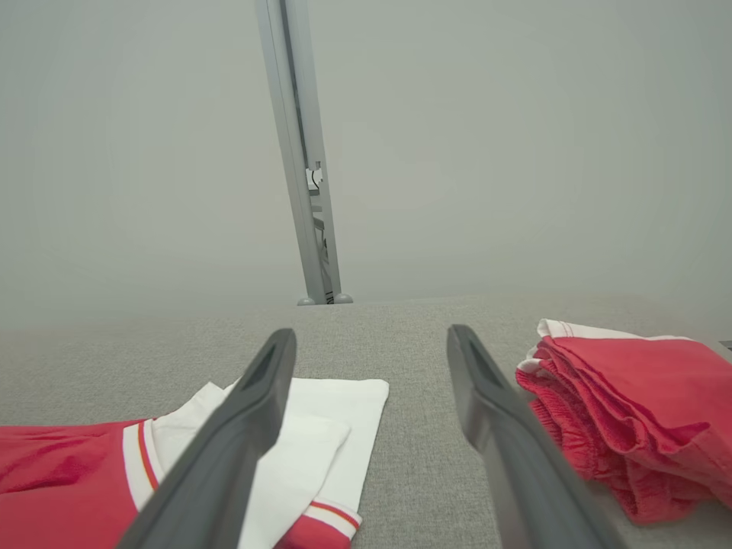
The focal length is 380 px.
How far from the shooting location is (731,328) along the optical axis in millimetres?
749

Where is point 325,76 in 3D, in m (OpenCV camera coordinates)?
(-0.063, -0.308, 0.611)

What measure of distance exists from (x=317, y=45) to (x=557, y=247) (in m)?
0.530

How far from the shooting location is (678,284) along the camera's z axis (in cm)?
71.7

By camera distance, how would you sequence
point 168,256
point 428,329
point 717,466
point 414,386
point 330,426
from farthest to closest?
point 168,256 → point 428,329 → point 414,386 → point 330,426 → point 717,466

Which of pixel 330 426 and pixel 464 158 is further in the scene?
pixel 464 158

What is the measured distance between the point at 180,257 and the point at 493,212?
1.939 ft

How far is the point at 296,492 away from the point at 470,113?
0.599 m

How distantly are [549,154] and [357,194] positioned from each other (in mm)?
328

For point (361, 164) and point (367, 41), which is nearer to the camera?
point (367, 41)

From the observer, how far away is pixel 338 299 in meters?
0.766

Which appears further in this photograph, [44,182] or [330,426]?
[44,182]

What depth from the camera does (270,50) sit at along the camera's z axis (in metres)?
0.598

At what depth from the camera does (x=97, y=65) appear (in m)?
0.604

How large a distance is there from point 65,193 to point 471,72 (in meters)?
0.728

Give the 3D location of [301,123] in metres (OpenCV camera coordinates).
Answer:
(-0.109, -0.253, 0.653)

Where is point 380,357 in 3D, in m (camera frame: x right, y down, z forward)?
(0.013, 0.075, 0.333)

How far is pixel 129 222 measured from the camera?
0.703 meters

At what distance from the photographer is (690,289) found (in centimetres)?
71.9

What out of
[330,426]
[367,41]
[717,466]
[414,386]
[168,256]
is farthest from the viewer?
[168,256]

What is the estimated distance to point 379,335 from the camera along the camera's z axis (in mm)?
372

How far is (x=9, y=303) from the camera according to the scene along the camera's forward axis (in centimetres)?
77.8

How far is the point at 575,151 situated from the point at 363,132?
0.351 meters
